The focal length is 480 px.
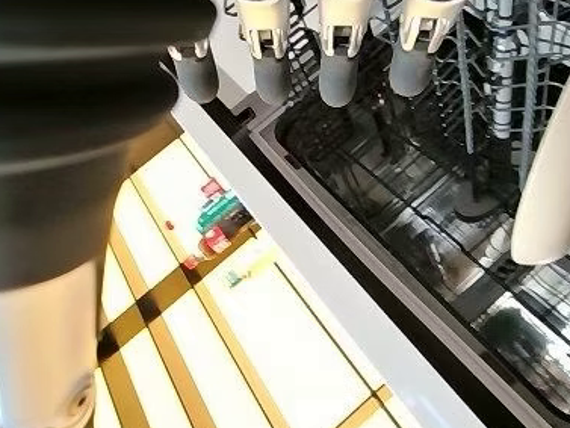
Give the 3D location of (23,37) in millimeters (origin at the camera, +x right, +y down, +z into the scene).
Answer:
(-26, -18, 47)

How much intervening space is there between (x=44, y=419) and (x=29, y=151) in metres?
0.045

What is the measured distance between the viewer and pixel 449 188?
0.686 meters

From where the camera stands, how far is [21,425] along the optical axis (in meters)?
0.070

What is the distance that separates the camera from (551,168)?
0.272 m

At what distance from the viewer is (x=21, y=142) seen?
49mm

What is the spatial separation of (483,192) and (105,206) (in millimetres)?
658

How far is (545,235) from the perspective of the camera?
0.981ft

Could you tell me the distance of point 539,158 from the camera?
0.895ft

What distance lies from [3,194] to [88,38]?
0.064ft

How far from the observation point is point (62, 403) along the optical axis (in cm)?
7.3

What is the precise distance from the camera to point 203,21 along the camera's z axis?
2.53 inches

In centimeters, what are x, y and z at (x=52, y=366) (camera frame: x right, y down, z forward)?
(-3.4, 2.2, 6.8)

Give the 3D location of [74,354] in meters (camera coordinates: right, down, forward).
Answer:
(-0.032, 0.021, 0.071)

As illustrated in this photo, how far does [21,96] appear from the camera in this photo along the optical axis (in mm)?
49
